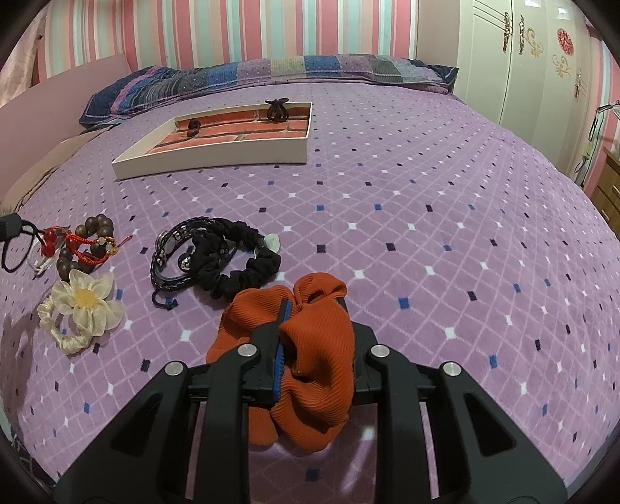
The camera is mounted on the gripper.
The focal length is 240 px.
Query: Depth difference? the surface at 175,158 vs. the surface at 476,373.
Options: 18.7 centimetres | 8.7 centimetres
Result: 18.7 centimetres
Query: Depth difference? the surface at 115,182 vs. the surface at 243,340.
Options: 18.8 centimetres | 12.1 centimetres
Result: 18.8 centimetres
Query: Depth difference? the surface at 453,181 vs. the surface at 373,292.
Options: 39.3 centimetres | 10.6 centimetres | 20.4 centimetres | 5.5 centimetres
Result: 10.6 centimetres
Query: So how far is the surface at 453,181 from the surface at 243,340?
Options: 28.8 centimetres | 16.9 centimetres
Result: 28.8 centimetres
Query: Quick one: depth of the surface at 481,195?
Options: 46.9 centimetres | 23.2 centimetres | 94.9 centimetres
Result: 23.2 centimetres
Query: Please give distance of the surface at 476,373 from the surface at 175,158.
Options: 39.4 centimetres | 110.5 centimetres | 66.0 centimetres
Result: 39.4 centimetres
